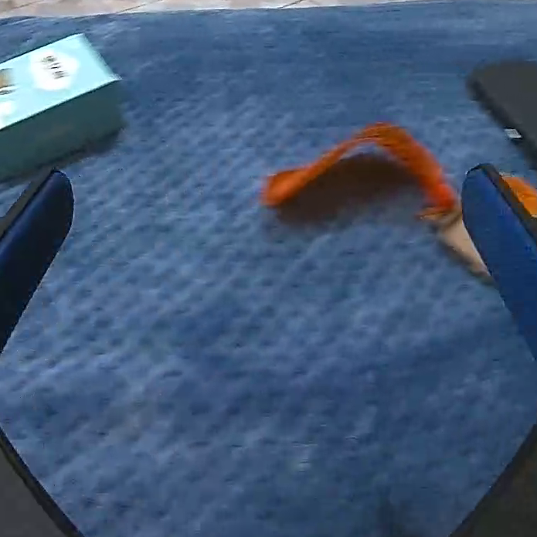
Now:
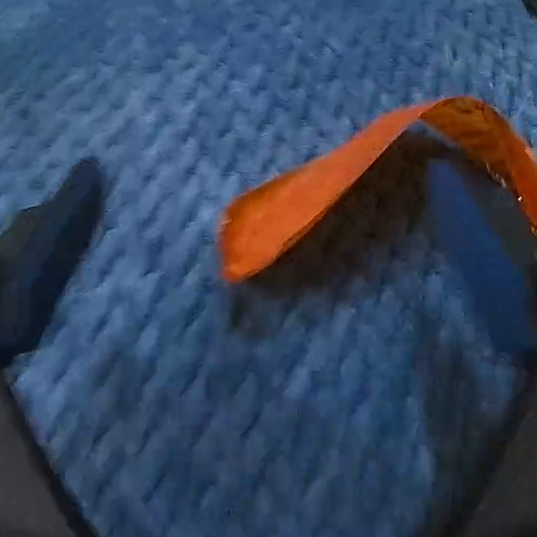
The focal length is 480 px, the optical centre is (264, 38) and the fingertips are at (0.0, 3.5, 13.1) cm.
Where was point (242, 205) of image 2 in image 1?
[274, 177]
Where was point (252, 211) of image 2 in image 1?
[279, 180]
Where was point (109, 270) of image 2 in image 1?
[198, 206]
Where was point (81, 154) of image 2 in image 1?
[184, 148]
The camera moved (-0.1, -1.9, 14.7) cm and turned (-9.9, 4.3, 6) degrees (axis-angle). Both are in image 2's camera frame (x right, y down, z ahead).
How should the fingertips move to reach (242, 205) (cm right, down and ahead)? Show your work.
In image 1: (274, 177)
Lens distortion: small
Corrected for the turn = (274, 177) rotated by (9.9, -4.3, -6) degrees = (248, 91)
Parallax in y = 91 − 205 = -114 px
Pixels from centre = 91 − 38 = 53 px
Depth = (focal length × move down − pixels from centre × move ahead) / parallax = (480 × (-1.9) − 53 × 14.7) / (-114) = (-912 − 779.1) / (-114) = -1691.1 / (-114) = 14.8 cm
Right of the camera ≈ -0.7 cm
Down from the camera ≈ 5.4 cm
From the fingertips = (right, down, depth) − fingertips = (-0.7, 5.4, 14.8) − (0.0, 3.5, 13.1) = (-0.7, 1.9, 1.7) cm
Between the fingers? no
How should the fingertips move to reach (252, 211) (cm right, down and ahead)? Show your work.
In image 1: (279, 180)
Lens distortion: small
Corrected for the turn = (279, 180) rotated by (9.9, -4.3, -6) degrees = (253, 93)
Parallax in y = 93 − 211 = -118 px
Pixels from centre = 93 − 38 = 55 px
Depth = (focal length × move down − pixels from centre × move ahead) / parallax = (480 × (-1.9) − 55 × 14.7) / (-118) = (-912 − 808.5) / (-118) = -1720.5 / (-118) = 14.6 cm
Right of the camera ≈ -0.4 cm
Down from the camera ≈ 5.5 cm
From the fingertips = (right, down, depth) − fingertips = (-0.4, 5.5, 14.6) − (0.0, 3.5, 13.1) = (-0.4, 2.0, 1.5) cm
Between the fingers? no
